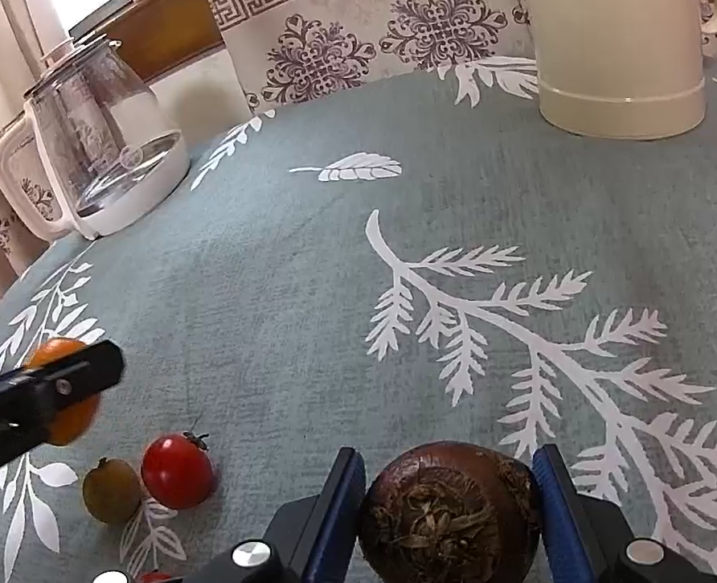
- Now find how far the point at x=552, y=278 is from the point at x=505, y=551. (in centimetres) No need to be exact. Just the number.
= 14
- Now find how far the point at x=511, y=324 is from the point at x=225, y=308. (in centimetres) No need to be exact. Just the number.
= 16
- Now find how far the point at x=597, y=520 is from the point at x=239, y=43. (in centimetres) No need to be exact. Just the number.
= 58
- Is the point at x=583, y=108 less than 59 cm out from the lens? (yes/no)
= yes
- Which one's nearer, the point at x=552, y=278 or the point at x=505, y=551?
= point at x=505, y=551
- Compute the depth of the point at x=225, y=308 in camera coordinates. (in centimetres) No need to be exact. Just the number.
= 27
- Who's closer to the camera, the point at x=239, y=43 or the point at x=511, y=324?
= point at x=511, y=324
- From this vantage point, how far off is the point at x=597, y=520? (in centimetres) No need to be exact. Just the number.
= 7
